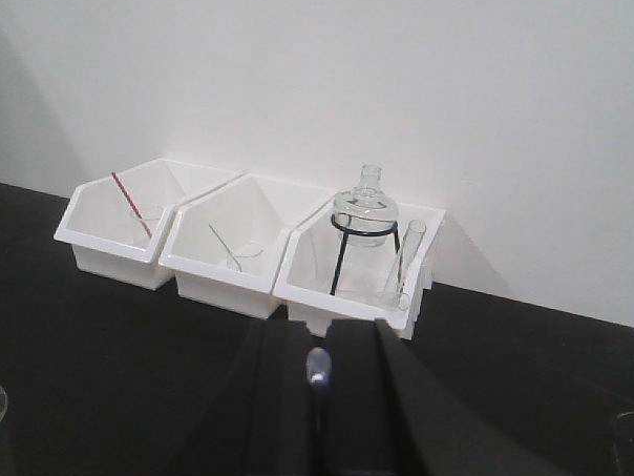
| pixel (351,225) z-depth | 59.7 cm. |
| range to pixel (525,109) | 63.6 cm. |
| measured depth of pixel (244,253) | 74.7 cm. |
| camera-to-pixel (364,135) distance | 72.2 cm. |
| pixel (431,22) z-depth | 63.7 cm. |
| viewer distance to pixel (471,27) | 62.3 cm. |
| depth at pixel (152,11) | 76.7 cm. |
